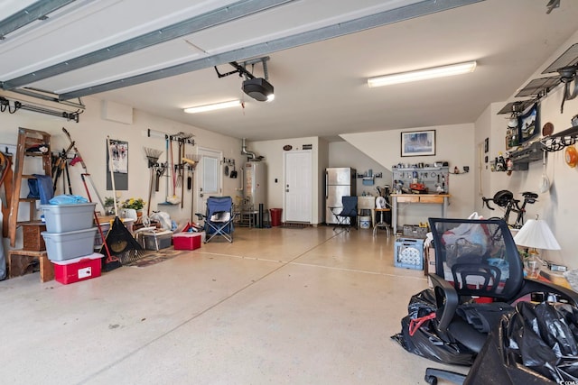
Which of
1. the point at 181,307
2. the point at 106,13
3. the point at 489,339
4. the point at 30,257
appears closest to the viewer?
the point at 489,339

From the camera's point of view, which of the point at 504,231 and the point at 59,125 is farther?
the point at 59,125

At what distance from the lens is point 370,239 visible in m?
5.90

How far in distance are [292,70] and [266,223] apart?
5063 mm

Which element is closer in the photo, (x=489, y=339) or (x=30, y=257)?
(x=489, y=339)

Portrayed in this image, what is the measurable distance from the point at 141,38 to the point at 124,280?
8.58ft

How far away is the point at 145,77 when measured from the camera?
332 cm

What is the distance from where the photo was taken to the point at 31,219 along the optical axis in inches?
144

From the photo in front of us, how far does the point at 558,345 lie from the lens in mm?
1042

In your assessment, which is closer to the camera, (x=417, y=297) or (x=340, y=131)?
(x=417, y=297)

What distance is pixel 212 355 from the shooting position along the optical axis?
1813 mm

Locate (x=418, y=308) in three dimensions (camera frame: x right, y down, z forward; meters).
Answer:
(0.87, 0.79, 1.87)

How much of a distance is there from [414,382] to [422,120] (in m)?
5.49

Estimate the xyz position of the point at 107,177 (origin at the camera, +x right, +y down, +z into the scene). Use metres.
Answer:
(-3.05, -0.26, 4.64)

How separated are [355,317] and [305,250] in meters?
2.51

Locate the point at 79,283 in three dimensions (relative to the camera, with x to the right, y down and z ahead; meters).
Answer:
(-2.38, 1.04, 3.16)

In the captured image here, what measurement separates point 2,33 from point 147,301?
8.41 ft

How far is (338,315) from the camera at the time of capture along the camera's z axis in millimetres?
2391

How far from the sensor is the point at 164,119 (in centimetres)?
569

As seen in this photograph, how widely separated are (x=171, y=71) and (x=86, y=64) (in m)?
0.80

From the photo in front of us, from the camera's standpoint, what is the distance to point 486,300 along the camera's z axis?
7.03 feet

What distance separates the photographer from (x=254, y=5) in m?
1.90

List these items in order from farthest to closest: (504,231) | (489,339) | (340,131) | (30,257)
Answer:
1. (340,131)
2. (30,257)
3. (504,231)
4. (489,339)
